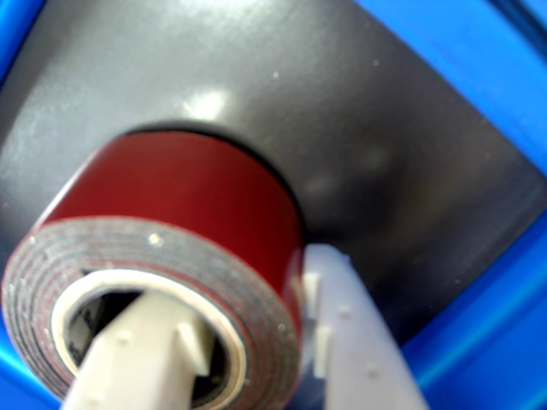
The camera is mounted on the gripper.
point (27, 90) camera distance - 10.6 cm
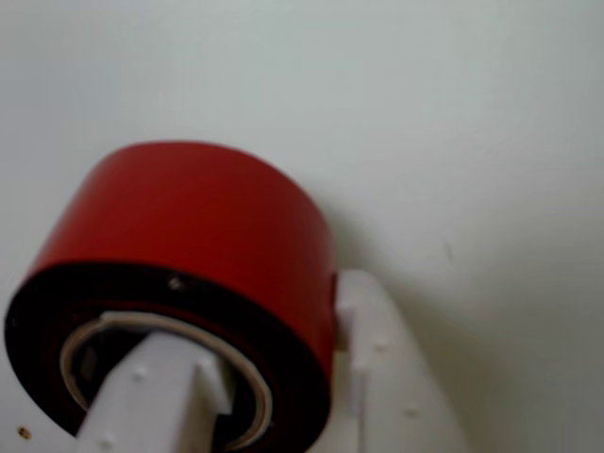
point (483, 184) camera distance - 13.5 cm
